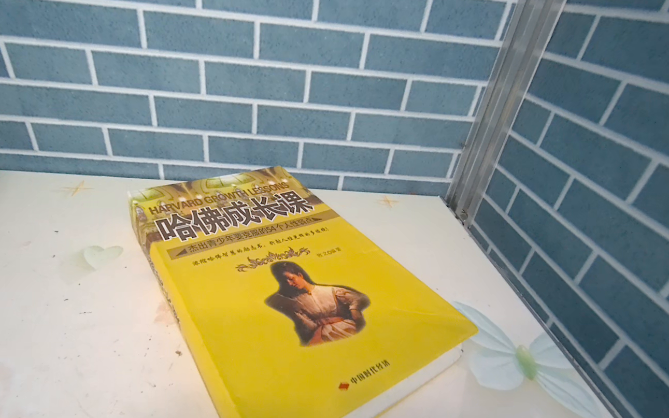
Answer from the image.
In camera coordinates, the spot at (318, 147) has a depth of 474 mm.
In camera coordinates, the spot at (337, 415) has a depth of 173 mm.
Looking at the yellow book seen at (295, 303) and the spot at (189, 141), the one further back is the spot at (189, 141).
